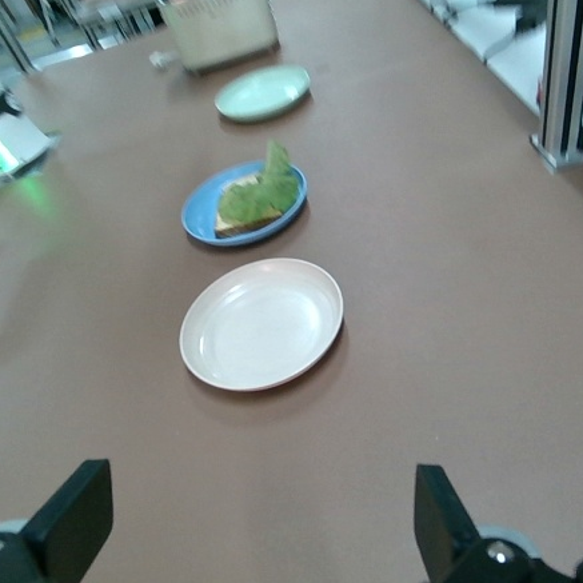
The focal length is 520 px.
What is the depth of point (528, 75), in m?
0.89
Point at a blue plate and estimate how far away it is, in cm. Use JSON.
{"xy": [207, 212], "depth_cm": 80.6}
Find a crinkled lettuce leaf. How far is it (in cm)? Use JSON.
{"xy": [259, 192], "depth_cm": 77.1}
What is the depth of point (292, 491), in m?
0.47
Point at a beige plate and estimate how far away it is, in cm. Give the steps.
Position in the image: (262, 323)
Endpoints: (184, 364), (338, 287)
Apparent size = sqrt((338 - 184)**2 + (364 - 287)**2) = 172 px
Real size ~ 19.9 cm
Depth = focal length * real size / apparent size = 520 * 19.9 / 172 = 60.2 cm
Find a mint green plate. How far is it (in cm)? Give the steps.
Position in the image: (264, 95)
Endpoints: (218, 109), (310, 78)
Apparent size = sqrt((310 - 218)**2 + (109 - 78)**2) = 97 px
Real size ~ 19.8 cm
Depth = focal length * real size / apparent size = 520 * 19.8 / 97 = 106.1 cm
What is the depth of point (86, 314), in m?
0.73
